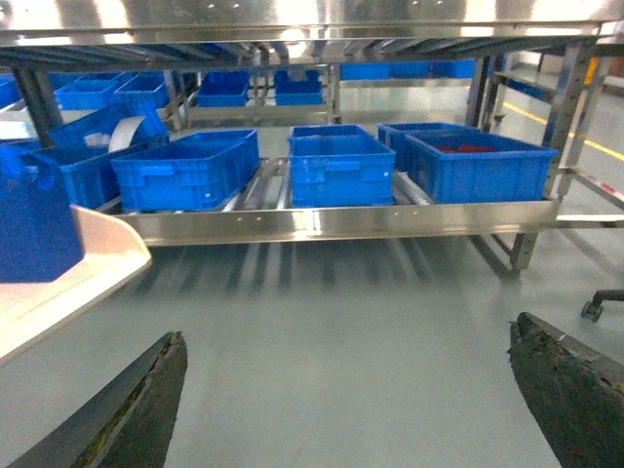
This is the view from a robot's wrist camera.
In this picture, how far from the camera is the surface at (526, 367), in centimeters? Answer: 9.4
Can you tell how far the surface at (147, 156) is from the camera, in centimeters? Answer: 140.9
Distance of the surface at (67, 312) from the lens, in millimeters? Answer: 250
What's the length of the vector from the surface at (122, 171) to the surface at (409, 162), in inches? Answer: 40.5
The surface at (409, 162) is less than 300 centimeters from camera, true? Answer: Yes.
